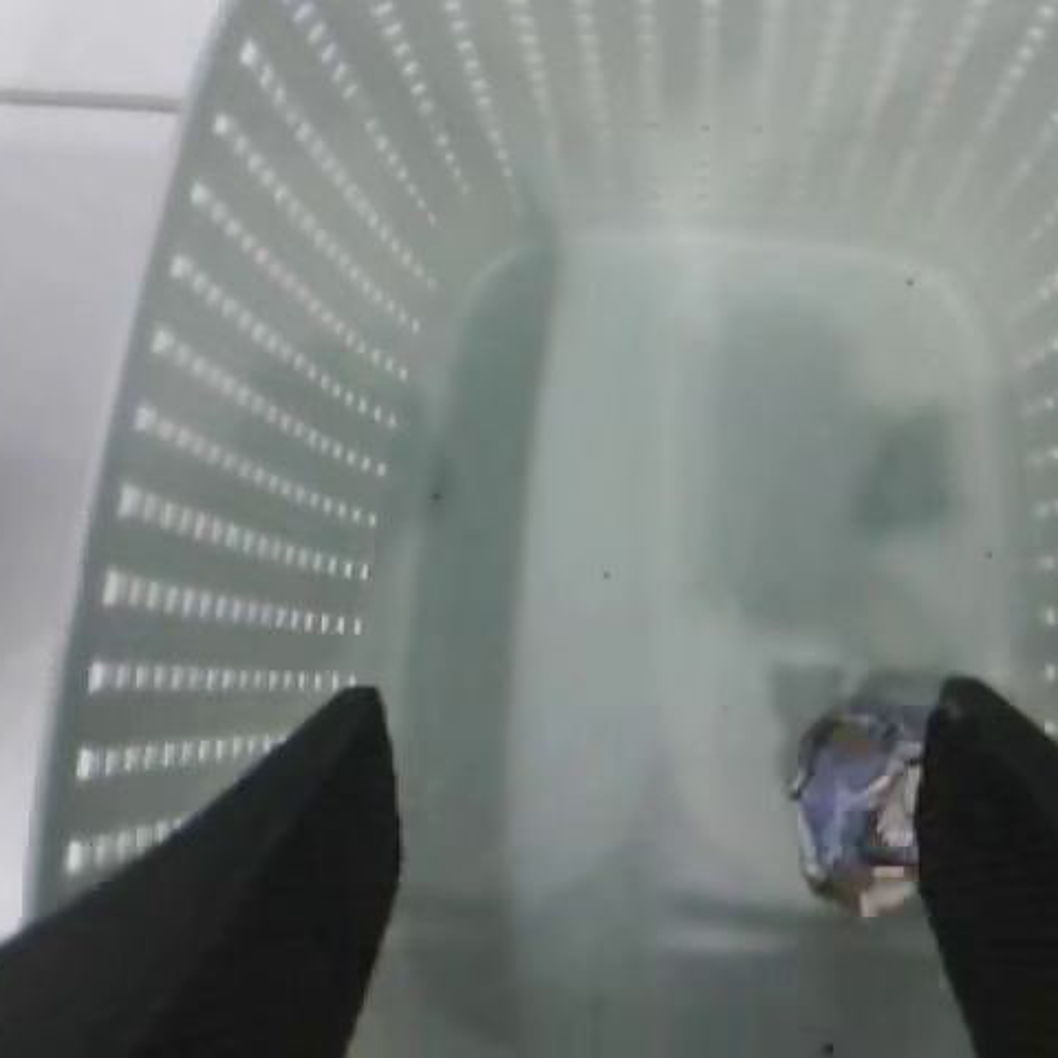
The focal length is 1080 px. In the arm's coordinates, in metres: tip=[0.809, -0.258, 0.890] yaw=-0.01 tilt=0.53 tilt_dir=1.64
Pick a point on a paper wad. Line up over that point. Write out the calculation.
Paper wad: pixel (862, 810)
Spot straight below the gripper: (662, 663)
Error right in the picture ≈ 0.036 m
Error up in the picture ≈ -0.026 m
Picture right, in the arm's axes = (cos(yaw), sin(yaw)) = (cos(-0.01), sin(-0.01)) = (1.000, -0.010)
Picture up, in the arm's axes = (-sin(yaw), cos(yaw)) = (0.010, 1.000)
Move = error right * picture right + error up * picture up = 0.036 * (1.000, -0.010) + (-0.026) * (0.010, 1.000) = (0.036, -0.026) m
Target = tip + move = (0.809, -0.258) + (0.036, -0.026) = (0.845, -0.284) m
Length of the move = sqrt(0.036^2 + (-0.026)^2) = 0.044 m
Already lined up (within 0.02 m)? 0.044 >= 0.02, so no
